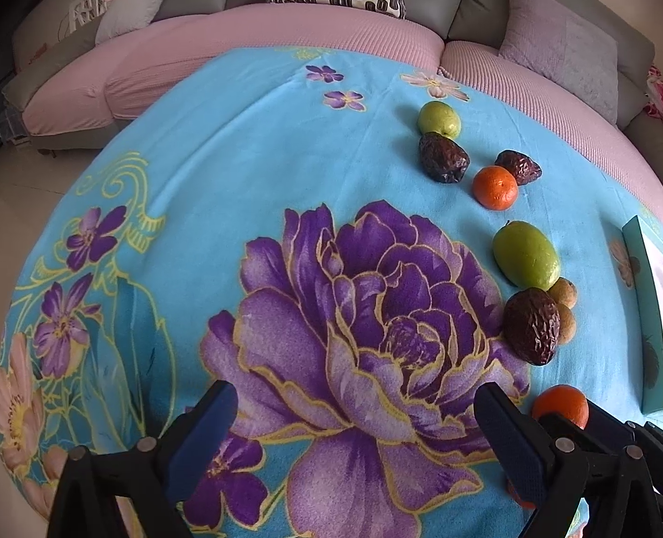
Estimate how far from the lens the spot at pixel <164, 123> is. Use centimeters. The camera is 20.5 cm from the spot at pixel <164, 123>.
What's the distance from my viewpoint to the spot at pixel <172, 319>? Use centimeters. Around 13.0 cm.
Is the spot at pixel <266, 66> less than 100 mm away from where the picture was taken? Nope
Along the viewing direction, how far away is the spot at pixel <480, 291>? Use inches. It's 6.2 in away.
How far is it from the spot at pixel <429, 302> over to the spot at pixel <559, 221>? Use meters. I get 0.176 m.
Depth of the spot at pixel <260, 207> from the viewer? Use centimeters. 16.8 cm from the camera.
